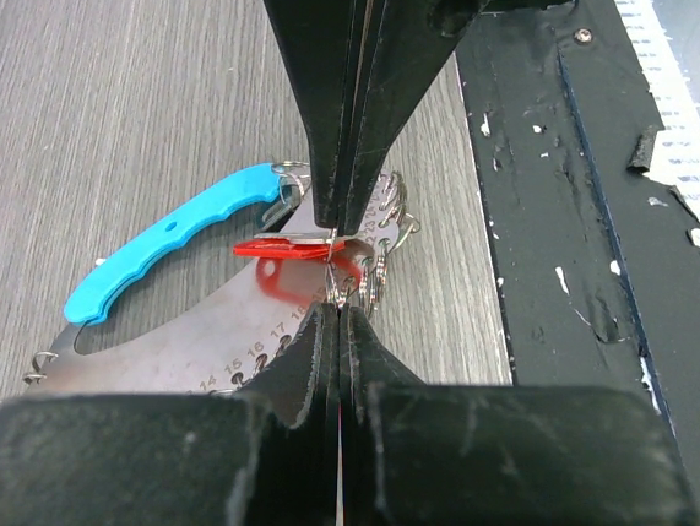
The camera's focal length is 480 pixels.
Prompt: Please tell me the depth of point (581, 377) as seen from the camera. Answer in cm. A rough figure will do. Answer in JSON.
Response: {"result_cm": 21}

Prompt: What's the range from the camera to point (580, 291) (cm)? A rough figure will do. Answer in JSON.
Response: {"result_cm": 23}

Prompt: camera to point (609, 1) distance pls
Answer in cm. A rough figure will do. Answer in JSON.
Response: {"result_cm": 30}

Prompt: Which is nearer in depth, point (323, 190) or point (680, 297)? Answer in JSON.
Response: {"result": "point (323, 190)"}

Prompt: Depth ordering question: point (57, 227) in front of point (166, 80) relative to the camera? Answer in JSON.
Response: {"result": true}

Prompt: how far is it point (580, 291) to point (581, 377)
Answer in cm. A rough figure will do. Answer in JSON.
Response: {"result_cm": 4}

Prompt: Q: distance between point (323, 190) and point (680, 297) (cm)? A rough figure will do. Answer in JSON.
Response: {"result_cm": 19}

